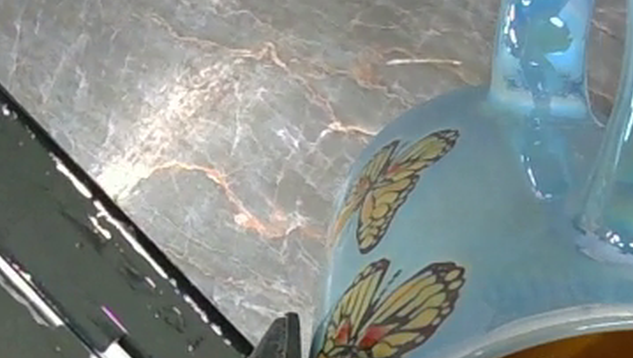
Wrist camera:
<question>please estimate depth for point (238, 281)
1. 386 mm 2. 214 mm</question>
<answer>1</answer>
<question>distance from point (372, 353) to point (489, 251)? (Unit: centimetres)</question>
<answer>2.0 cm</answer>
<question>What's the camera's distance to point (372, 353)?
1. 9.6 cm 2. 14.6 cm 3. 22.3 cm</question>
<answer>1</answer>
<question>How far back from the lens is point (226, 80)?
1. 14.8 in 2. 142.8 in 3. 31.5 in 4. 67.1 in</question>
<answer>1</answer>
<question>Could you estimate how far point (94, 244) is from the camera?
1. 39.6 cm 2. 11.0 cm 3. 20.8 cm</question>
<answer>1</answer>
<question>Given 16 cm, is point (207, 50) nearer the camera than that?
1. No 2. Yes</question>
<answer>1</answer>
